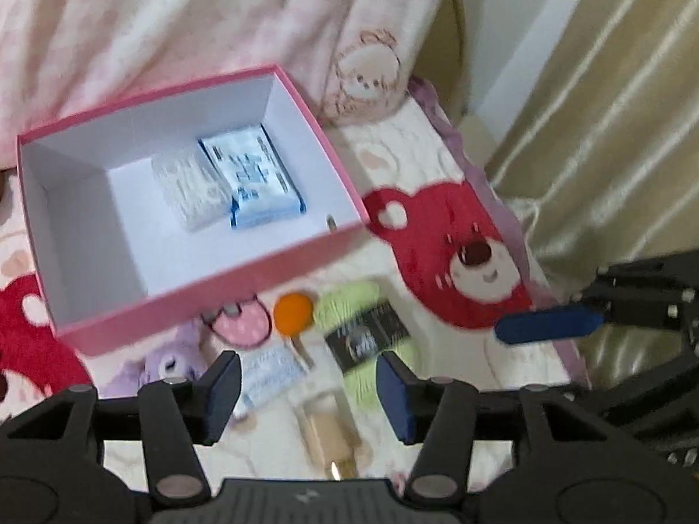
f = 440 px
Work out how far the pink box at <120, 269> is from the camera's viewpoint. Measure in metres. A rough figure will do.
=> roughly 0.42 metres
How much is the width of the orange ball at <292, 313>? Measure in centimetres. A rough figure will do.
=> roughly 4 centimetres
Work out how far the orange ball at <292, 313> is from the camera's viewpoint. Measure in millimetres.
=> roughly 414 millimetres
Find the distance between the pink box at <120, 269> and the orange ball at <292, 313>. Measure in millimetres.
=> roughly 183 millimetres
